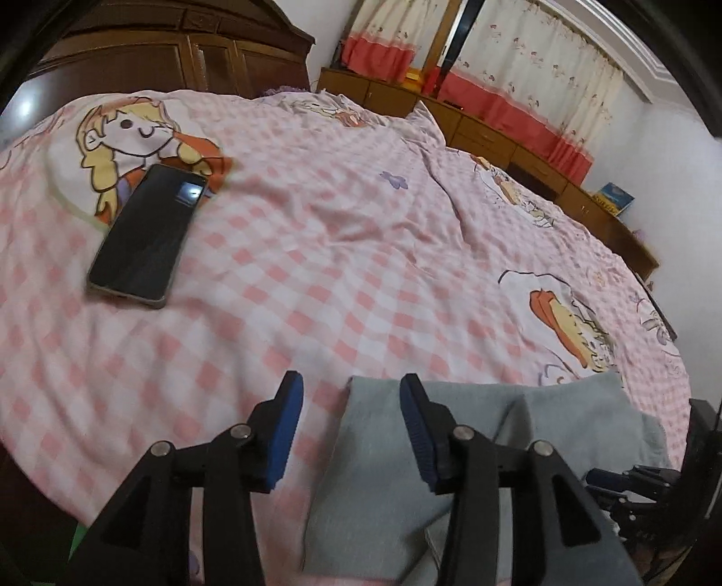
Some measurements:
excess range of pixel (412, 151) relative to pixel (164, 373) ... 0.536m
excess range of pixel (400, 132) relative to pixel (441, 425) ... 0.758m
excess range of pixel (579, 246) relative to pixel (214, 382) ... 0.474m
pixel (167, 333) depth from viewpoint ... 0.156m
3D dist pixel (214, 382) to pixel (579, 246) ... 0.949m
